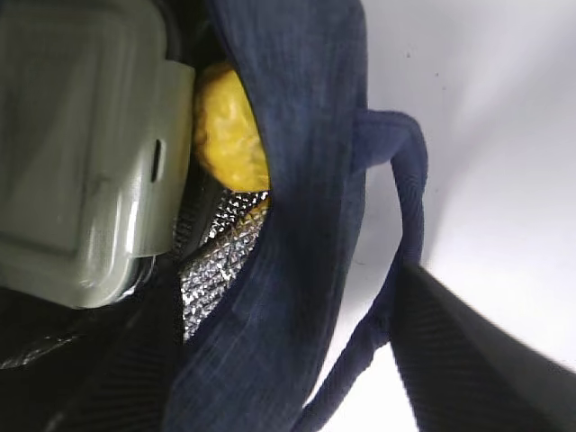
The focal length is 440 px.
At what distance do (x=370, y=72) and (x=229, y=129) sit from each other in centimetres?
9.2

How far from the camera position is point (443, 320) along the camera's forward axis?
88 mm

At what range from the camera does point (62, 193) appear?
19.3 cm

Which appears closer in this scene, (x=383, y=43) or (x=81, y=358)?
(x=81, y=358)

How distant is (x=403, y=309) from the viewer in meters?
0.108

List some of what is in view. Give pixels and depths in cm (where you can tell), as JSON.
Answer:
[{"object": "loop handle", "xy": [411, 207]}, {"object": "pear", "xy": [229, 126], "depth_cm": 20.7}, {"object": "lunch box", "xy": [82, 153], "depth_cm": 18.8}]

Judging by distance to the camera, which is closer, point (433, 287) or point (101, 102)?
point (433, 287)

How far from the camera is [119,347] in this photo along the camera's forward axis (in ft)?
0.262

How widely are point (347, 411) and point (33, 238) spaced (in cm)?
19.2

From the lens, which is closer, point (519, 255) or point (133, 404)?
point (133, 404)

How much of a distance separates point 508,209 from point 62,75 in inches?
8.62

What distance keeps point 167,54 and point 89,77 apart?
33 millimetres

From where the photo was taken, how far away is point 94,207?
0.189m

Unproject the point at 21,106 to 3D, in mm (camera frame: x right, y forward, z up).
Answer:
(-120, 199, 42)

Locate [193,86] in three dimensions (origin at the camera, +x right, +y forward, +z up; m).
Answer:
(-0.044, 0.203, 0.052)

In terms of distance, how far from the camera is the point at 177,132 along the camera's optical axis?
0.641 ft

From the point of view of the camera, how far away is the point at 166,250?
0.206 meters

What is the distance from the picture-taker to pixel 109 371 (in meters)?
0.074
